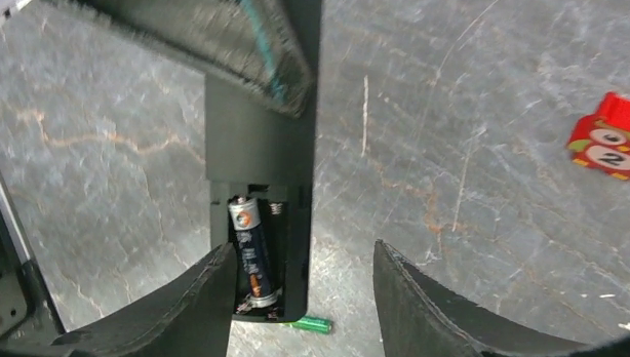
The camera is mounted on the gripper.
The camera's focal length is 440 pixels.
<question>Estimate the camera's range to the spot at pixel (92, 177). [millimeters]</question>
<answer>The depth is 409 mm.</answer>
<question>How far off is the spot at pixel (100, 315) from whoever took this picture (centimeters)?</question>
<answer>The depth is 36.5 cm.</answer>
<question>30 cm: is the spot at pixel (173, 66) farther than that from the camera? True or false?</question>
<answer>true</answer>
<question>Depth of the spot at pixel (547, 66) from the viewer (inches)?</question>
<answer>The depth is 13.4 in.</answer>
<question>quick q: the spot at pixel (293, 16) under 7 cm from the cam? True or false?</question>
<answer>false</answer>
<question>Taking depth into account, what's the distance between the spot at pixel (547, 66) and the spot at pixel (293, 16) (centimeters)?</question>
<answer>The distance is about 27.2 cm.</answer>
